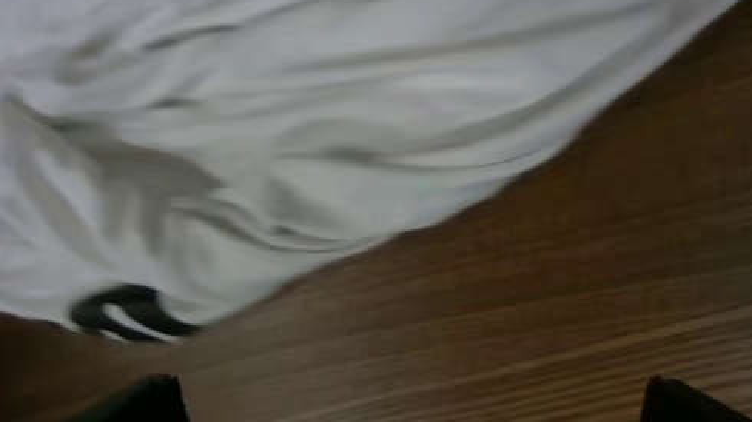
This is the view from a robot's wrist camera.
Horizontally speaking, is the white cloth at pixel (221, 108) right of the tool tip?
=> nope
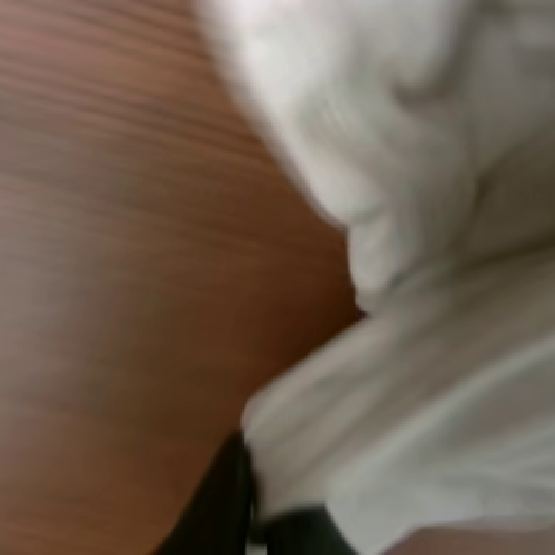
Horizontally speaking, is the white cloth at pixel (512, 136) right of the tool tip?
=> yep
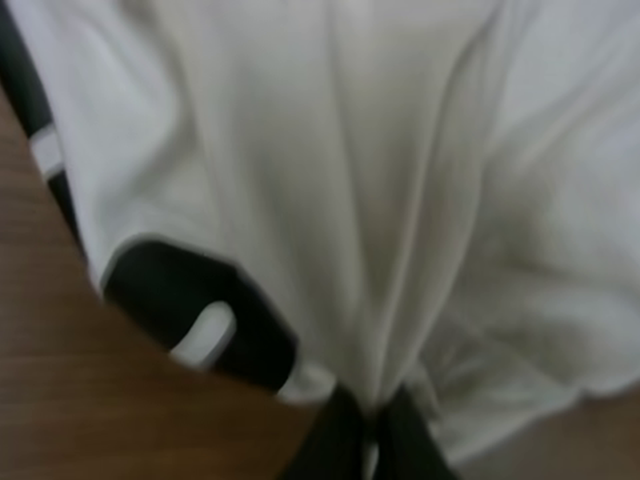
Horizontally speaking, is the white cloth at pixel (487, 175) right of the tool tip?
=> yep
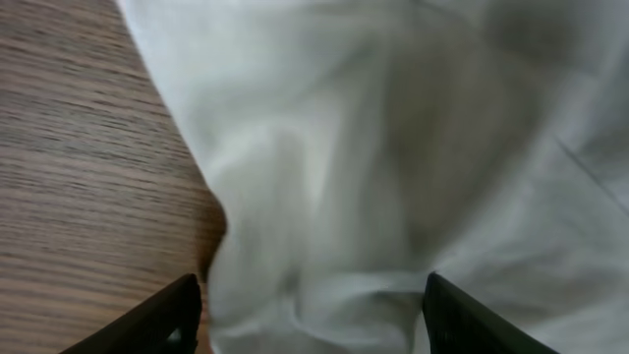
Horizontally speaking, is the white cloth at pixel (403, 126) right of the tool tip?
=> yep
